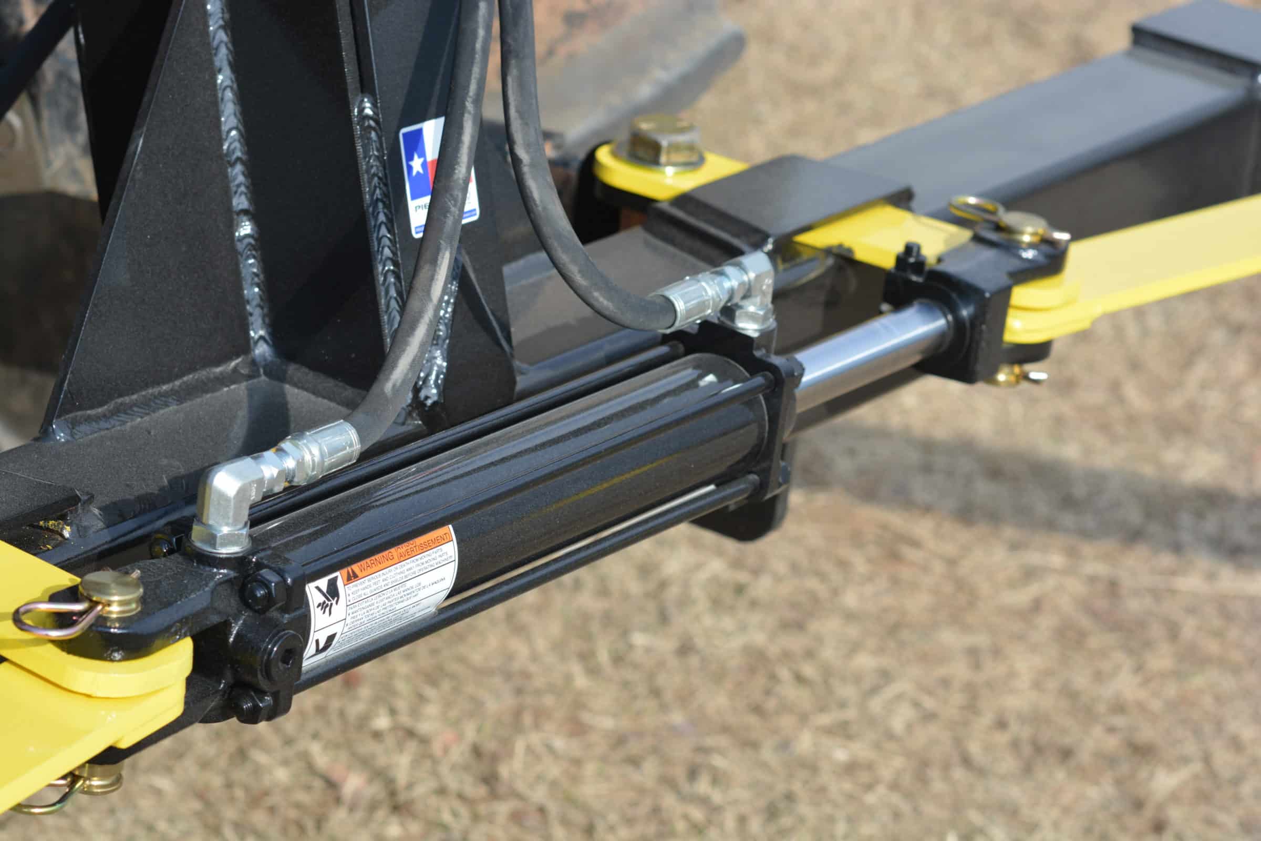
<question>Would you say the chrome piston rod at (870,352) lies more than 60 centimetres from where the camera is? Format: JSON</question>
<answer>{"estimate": true}</answer>
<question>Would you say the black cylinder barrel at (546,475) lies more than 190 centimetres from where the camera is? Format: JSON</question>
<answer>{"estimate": false}</answer>
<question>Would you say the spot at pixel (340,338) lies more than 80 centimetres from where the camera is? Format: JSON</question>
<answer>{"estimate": true}</answer>
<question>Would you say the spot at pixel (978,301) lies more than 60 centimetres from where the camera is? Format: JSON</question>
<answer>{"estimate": true}</answer>
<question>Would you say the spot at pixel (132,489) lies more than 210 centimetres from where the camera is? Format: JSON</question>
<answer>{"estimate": false}</answer>
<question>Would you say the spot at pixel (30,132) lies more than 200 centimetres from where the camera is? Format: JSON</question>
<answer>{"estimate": false}</answer>
